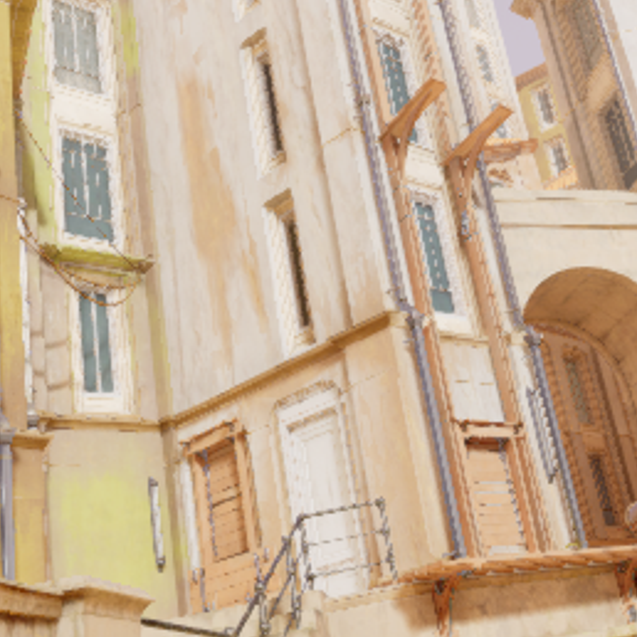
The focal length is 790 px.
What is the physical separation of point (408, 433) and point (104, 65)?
12795 millimetres

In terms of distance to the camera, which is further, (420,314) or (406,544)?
(420,314)

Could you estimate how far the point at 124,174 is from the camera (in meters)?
19.1

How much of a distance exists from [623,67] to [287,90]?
900cm

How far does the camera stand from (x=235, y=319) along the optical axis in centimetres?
1599

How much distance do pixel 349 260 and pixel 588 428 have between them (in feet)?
55.5

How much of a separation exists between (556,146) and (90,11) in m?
33.9

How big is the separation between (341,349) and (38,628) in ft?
35.6

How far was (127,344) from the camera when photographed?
56.2 ft

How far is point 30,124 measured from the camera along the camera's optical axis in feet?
59.4

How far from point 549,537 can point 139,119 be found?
43.1 feet

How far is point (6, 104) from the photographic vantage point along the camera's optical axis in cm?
1413

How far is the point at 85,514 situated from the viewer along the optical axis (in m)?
14.6

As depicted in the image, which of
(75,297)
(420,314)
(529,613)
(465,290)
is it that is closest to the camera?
(529,613)

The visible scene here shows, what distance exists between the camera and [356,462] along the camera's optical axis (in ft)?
42.3

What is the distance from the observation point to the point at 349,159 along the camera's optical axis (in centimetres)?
1489

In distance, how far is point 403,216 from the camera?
574 inches

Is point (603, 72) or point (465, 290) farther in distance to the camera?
point (603, 72)

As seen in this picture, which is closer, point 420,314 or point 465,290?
point 420,314

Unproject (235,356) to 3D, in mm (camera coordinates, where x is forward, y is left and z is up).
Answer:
(15726, 1504, -828)

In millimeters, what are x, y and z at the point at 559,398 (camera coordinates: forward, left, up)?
(26932, -8561, -2854)

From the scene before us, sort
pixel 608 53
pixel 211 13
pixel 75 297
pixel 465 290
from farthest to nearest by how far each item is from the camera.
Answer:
pixel 608 53 → pixel 211 13 → pixel 75 297 → pixel 465 290

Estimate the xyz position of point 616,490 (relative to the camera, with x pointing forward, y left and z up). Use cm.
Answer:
(2665, -1072, -615)
